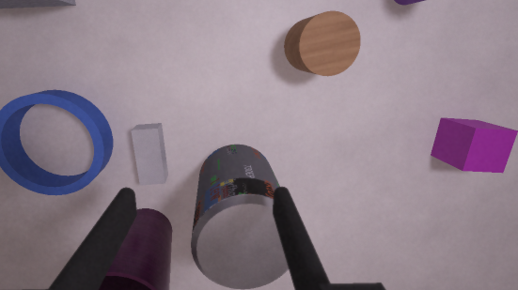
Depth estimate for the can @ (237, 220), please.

7.1in

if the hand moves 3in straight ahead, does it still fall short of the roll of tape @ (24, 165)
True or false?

true

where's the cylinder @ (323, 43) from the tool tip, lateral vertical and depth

3.4in to the right, then 3.3in up, then 3.2in forward

